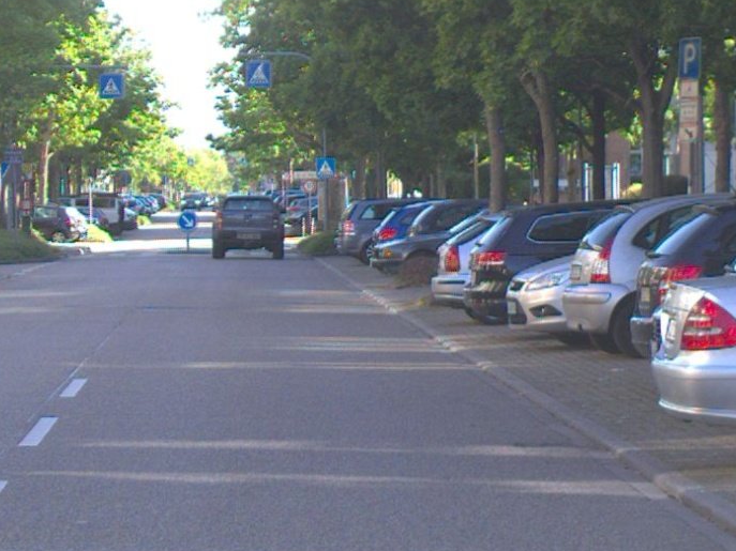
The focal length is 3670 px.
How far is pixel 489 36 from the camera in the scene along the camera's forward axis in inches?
1996

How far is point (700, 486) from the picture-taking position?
19.9 meters

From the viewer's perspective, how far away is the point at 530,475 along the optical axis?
20994mm

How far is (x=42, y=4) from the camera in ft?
255

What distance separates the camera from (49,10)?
7424cm

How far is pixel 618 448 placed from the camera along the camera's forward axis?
23.1 meters
